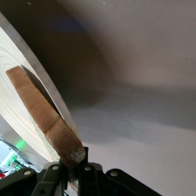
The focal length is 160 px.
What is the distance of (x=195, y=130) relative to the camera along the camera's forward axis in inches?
6.56

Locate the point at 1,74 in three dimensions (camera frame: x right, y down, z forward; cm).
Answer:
(-14.4, -3.5, 22.5)

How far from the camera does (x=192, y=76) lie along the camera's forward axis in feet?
0.434

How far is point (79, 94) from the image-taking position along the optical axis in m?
0.220

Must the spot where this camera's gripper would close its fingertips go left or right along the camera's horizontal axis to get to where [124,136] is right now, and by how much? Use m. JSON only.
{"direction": "right", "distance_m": 0.061}

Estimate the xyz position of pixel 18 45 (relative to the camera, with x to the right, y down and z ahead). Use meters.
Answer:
(-0.055, -0.037, 0.106)

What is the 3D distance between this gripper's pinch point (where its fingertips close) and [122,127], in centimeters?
8.4

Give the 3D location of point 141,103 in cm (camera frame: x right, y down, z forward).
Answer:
(4.7, 0.6, 17.6)

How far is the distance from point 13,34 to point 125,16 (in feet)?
0.278

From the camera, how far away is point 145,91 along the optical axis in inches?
6.43

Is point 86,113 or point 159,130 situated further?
point 86,113

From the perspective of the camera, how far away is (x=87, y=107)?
230 mm

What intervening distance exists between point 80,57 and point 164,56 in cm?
8.4

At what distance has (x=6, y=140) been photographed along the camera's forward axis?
29.92 inches

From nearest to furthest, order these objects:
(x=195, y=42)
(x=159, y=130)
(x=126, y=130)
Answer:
(x=195, y=42) → (x=159, y=130) → (x=126, y=130)

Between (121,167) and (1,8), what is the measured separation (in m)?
0.318

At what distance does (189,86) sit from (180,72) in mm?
15

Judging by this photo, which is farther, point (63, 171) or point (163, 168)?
point (163, 168)

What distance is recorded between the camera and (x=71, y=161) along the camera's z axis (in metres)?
0.120

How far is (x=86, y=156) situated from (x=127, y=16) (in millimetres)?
121

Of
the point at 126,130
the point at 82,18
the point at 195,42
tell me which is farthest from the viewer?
the point at 126,130

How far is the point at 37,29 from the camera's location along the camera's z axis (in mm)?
175

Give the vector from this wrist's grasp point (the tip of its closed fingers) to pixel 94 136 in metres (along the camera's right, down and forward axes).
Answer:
(0.016, 0.006, 0.113)

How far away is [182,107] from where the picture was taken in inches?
6.15

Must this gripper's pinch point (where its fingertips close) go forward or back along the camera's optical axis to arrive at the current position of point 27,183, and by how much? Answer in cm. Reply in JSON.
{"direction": "back", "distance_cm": 6.3}

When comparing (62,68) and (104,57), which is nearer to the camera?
(104,57)

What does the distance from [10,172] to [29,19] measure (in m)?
0.848
